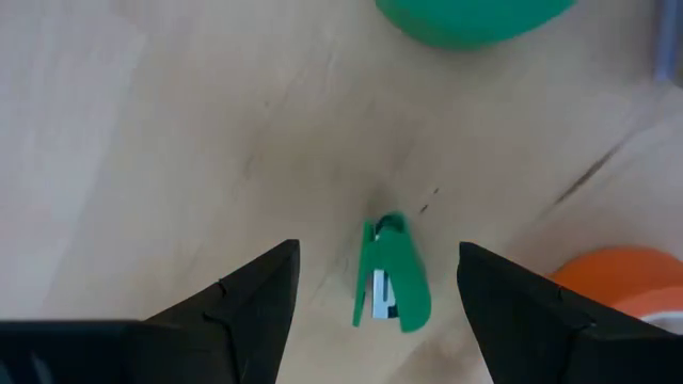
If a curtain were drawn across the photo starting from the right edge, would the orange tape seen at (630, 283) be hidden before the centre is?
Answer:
Yes.
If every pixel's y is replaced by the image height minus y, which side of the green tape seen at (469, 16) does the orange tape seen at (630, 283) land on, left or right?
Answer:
Right.
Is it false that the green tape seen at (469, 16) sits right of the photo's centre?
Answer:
No.
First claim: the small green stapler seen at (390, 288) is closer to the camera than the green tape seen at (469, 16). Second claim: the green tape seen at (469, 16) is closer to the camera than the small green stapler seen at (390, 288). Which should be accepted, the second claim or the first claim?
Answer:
The second claim.
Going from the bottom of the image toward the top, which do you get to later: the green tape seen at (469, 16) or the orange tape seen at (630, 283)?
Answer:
The green tape.
